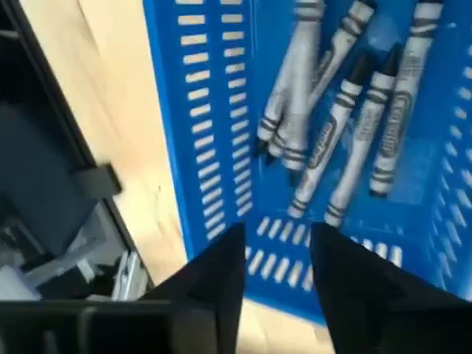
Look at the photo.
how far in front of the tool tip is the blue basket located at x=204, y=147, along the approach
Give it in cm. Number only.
4.2
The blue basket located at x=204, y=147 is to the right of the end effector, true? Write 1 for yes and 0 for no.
0
